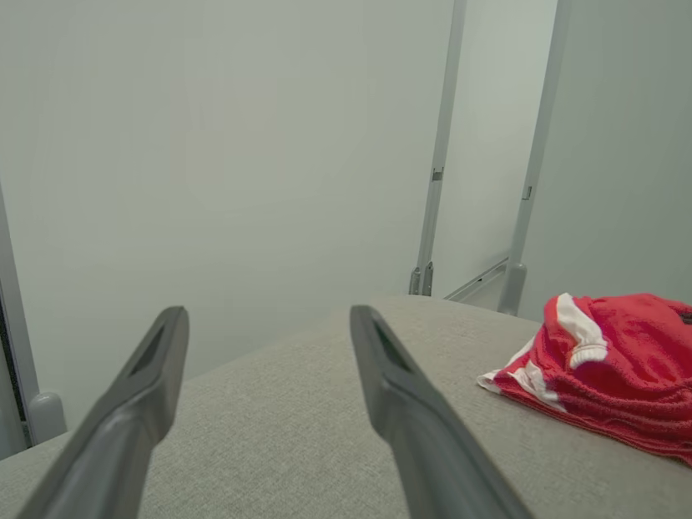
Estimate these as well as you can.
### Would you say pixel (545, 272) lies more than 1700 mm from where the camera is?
nope

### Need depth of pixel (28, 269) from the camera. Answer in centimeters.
44.0 cm

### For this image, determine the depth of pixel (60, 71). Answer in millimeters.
430 mm

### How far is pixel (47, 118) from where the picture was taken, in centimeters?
42.8 cm

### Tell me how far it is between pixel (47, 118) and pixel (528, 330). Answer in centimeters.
60.9 cm

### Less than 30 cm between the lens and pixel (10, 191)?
nope

